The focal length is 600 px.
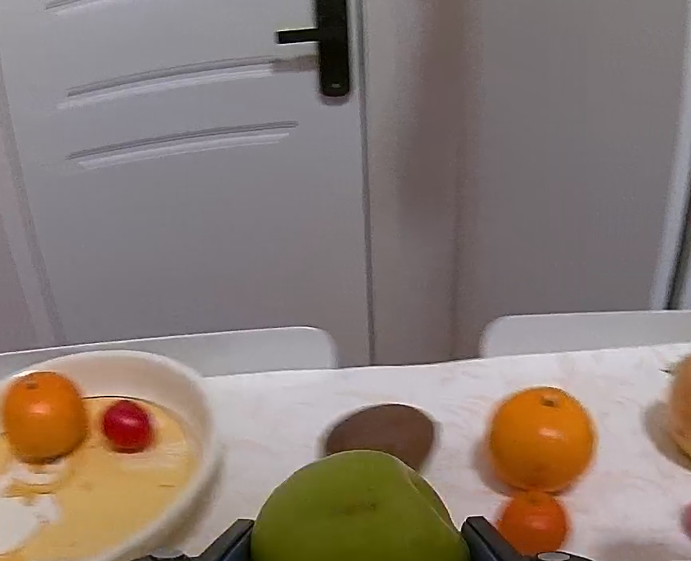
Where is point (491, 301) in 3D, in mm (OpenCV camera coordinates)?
(264, 34, 1063)

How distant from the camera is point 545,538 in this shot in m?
0.24

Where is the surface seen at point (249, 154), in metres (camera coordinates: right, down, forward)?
(-0.199, -0.268, 1.220)

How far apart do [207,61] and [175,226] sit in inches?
14.44

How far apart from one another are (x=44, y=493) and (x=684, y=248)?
1.761 feet

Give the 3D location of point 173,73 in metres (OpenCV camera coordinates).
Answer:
(-0.347, -0.434, 1.139)

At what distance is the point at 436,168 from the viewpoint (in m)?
1.25

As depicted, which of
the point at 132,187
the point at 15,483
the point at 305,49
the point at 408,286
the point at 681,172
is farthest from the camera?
the point at 408,286

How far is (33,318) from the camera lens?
1.33m

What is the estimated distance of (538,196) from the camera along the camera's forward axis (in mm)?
775

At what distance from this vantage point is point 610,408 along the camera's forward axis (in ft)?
1.19

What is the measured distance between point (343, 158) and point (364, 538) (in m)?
1.16

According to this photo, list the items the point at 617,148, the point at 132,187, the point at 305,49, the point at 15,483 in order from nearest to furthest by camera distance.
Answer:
the point at 15,483 → the point at 617,148 → the point at 305,49 → the point at 132,187

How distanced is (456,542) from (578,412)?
20.2cm

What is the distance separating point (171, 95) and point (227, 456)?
100.0 cm

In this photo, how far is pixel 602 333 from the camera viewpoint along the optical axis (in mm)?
408

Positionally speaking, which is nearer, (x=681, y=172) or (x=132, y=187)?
(x=681, y=172)

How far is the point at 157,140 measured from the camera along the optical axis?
3.922 ft

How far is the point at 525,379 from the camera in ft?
1.29

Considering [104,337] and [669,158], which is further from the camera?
[104,337]

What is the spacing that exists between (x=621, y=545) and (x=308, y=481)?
0.22 metres

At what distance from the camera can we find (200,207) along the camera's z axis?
4.146ft
